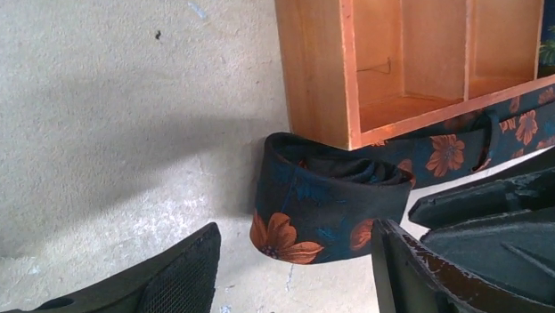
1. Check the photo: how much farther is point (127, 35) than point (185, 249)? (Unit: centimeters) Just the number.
4.3
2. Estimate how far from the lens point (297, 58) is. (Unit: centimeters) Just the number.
18.3
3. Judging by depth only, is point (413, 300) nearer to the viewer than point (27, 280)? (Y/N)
Y.
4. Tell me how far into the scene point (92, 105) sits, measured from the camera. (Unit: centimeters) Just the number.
15.6
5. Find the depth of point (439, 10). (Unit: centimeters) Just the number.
20.6
